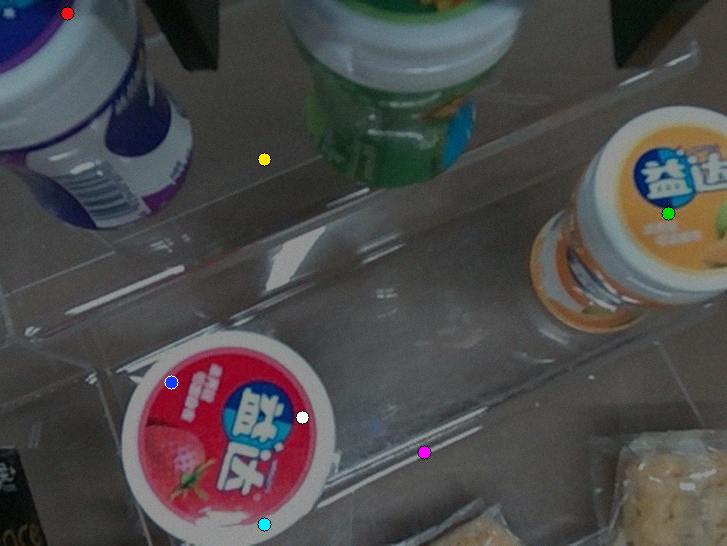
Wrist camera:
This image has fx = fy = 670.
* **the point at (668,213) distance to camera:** 0.183 meters.
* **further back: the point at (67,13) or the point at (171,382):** The point at (171,382).
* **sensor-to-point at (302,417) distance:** 0.171 meters.
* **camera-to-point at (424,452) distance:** 0.333 meters.
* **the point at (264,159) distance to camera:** 0.359 meters.
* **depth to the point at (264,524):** 0.166 meters.
